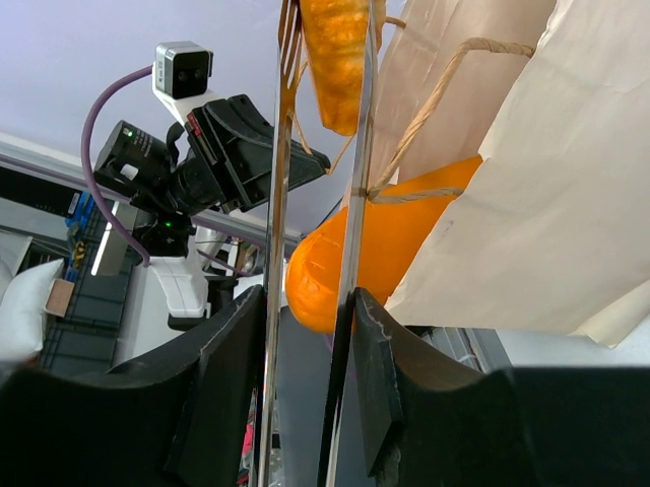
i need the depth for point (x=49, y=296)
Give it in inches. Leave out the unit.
90.2
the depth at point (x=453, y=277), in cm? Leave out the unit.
25.4
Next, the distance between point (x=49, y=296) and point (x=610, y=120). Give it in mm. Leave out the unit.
2746
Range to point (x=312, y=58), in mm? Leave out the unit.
142
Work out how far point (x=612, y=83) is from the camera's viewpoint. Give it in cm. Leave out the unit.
20.8
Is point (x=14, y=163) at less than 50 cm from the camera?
no
